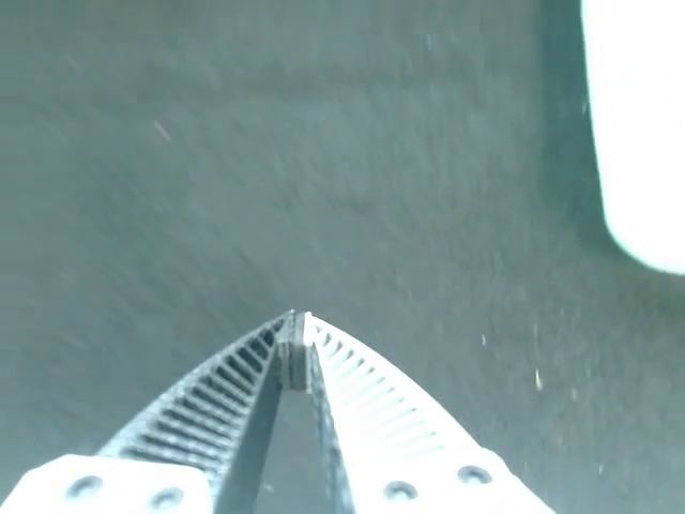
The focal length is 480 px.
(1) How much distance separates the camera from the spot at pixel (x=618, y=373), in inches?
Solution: approx. 6.2 in
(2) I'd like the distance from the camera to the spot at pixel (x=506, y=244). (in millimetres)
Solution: approx. 176 mm
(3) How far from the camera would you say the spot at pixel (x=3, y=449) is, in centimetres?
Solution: approx. 19.9 cm
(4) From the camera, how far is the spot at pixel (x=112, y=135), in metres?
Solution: approx. 0.227 m
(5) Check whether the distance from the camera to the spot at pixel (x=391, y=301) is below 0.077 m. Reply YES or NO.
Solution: NO
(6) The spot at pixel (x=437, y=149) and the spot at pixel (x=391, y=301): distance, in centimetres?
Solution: approx. 6.3 cm
